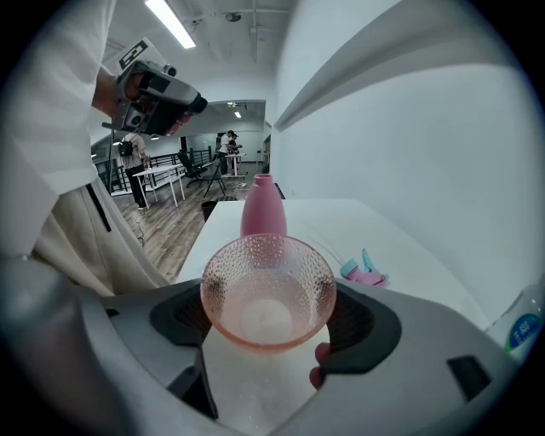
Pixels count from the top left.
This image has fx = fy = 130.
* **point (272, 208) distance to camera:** 0.184 meters
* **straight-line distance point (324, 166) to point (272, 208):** 0.986 meters
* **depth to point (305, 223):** 0.401 meters
